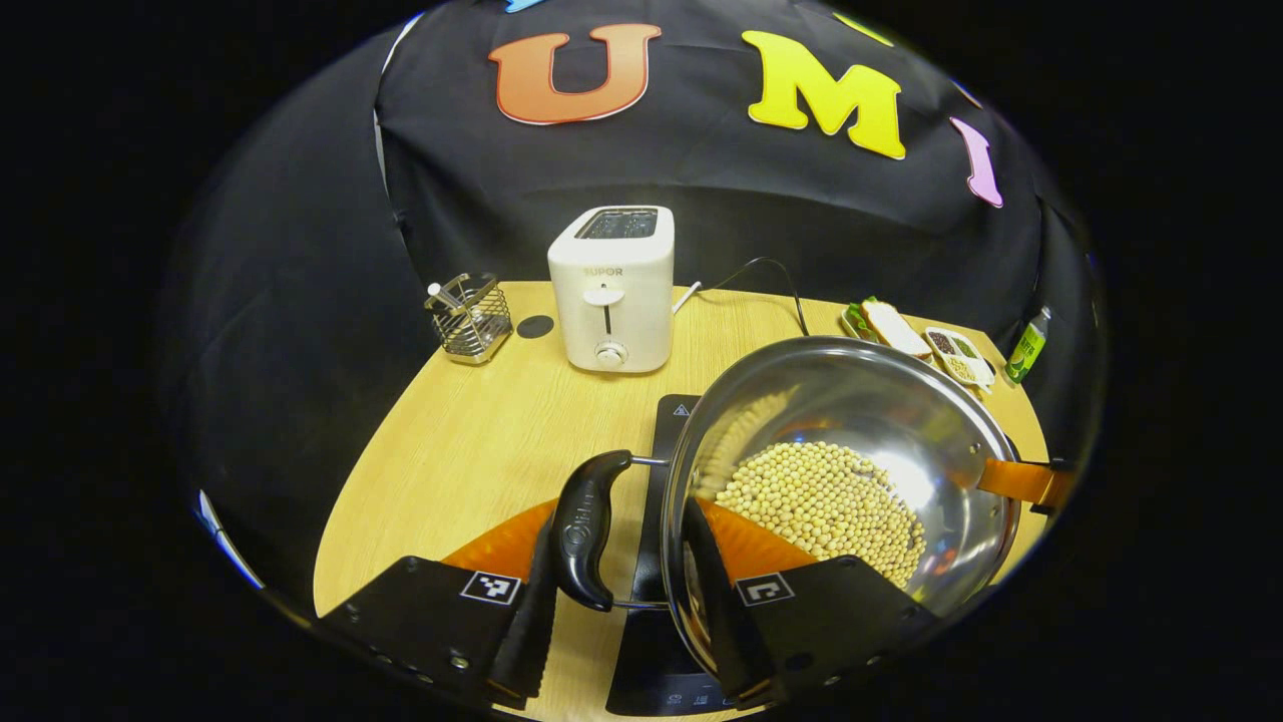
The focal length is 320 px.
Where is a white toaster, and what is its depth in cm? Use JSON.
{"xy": [612, 249], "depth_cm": 25.7}
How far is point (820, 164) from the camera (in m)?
0.386
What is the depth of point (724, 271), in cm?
55.2
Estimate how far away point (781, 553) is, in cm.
8.1
